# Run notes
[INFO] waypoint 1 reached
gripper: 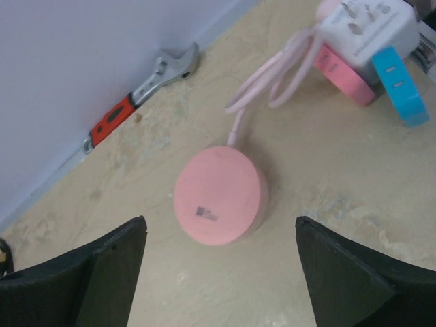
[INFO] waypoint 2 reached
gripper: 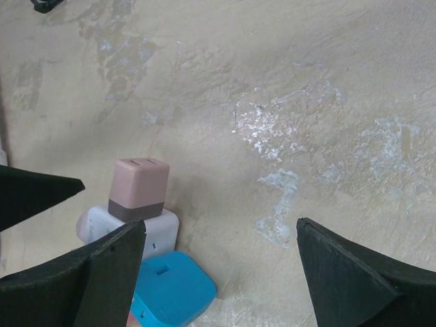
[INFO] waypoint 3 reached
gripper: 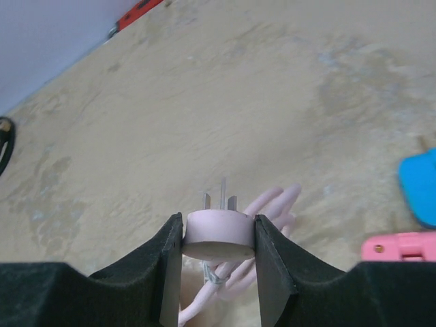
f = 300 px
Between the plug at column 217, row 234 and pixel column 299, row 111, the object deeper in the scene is pixel column 299, row 111.
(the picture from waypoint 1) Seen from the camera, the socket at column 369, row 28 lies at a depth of 222 millimeters.
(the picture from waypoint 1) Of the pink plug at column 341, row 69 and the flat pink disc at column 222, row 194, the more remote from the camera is the flat pink disc.
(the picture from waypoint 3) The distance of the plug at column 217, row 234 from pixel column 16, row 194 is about 441 millimeters.
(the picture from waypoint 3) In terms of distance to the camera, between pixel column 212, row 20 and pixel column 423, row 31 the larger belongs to pixel column 212, row 20.
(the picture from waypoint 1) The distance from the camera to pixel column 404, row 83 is 199 millimeters.
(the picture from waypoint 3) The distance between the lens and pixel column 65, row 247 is 363 millimeters.
